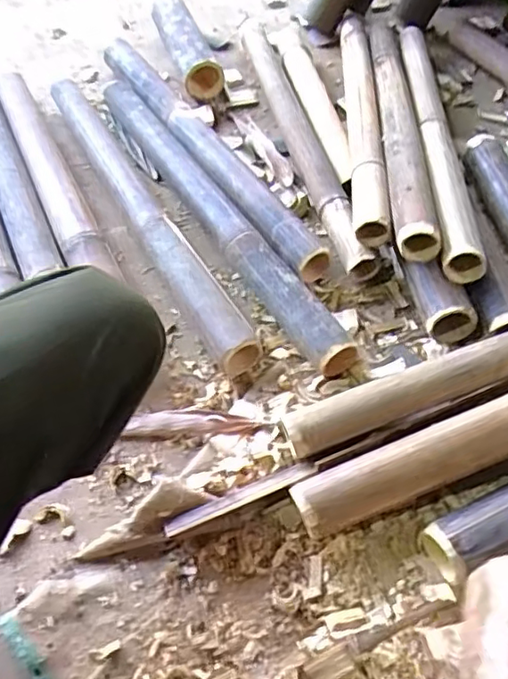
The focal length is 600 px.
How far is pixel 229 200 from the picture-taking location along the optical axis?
0.802 meters

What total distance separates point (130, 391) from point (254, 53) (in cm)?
81.0

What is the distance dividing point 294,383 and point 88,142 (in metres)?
0.506

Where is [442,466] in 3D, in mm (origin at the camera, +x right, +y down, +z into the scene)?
(181, 120, 585)

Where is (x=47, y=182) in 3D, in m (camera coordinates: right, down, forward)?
(-0.287, -0.218, 0.811)

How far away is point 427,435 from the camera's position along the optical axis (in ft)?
1.965

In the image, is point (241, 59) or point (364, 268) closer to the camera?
point (364, 268)

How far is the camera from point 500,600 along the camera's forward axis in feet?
0.925

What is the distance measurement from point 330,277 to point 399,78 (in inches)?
14.60

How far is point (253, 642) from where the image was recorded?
554mm

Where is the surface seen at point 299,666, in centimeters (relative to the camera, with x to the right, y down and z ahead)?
(4.0, 28.2, 53.9)

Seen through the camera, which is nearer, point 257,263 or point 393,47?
point 257,263

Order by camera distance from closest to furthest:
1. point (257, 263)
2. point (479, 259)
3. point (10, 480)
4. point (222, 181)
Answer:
point (10, 480) < point (479, 259) < point (257, 263) < point (222, 181)

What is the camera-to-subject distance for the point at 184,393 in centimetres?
69.7

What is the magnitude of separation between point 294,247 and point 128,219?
0.232 meters

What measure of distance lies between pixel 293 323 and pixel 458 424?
20.8 centimetres

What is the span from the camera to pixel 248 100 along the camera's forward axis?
1.011 m

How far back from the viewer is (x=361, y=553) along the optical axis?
589mm

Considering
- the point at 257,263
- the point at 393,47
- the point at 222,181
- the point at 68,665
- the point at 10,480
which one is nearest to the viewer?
the point at 10,480

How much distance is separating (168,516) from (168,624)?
0.304 ft

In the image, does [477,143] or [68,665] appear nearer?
[68,665]

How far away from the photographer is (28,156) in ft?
2.754

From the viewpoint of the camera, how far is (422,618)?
21.53 inches
